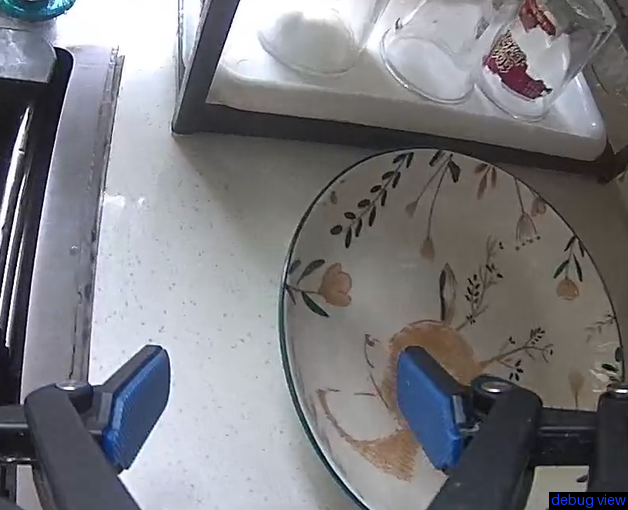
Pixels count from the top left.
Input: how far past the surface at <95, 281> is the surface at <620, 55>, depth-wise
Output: About 123 millimetres.
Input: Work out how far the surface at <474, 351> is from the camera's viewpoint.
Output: About 259 millimetres from the camera.
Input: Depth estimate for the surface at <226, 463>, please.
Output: That's 207 millimetres.
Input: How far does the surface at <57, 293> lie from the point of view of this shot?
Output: Depth: 208 millimetres.
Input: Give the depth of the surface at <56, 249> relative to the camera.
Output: Maybe 215 millimetres.
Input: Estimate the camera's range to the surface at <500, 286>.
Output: About 280 millimetres.
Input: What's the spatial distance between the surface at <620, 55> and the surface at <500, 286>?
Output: 200 millimetres or so.
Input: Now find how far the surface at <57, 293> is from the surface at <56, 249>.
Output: I'd say 19 millimetres.
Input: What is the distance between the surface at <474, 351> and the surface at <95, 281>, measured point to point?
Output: Somewhere around 169 millimetres.
